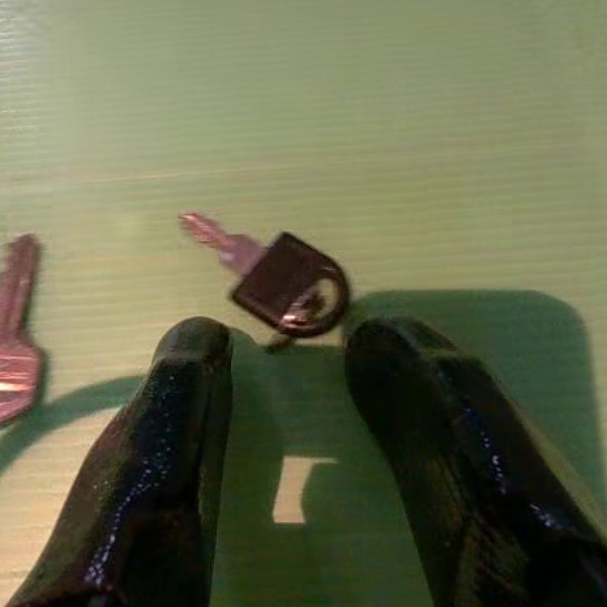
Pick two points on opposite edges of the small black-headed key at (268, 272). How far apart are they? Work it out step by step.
Real span: about 4.4 cm
Endpoints: (181, 219), (341, 317)
Apparent span = sqrt((341 - 181)^2 + (317 - 219)^2) = 188 px
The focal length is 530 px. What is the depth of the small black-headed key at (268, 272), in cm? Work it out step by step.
Depth = focal length * real span / apparent span = 530 * 4.4 / 188 = 12.4 cm
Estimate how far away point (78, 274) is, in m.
0.120
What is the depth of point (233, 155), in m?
0.130
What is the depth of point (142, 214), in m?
0.125
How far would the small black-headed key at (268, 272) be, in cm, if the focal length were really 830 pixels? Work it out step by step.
Depth = focal length * real span / apparent span = 830 * 4.4 / 188 = 19.4 cm
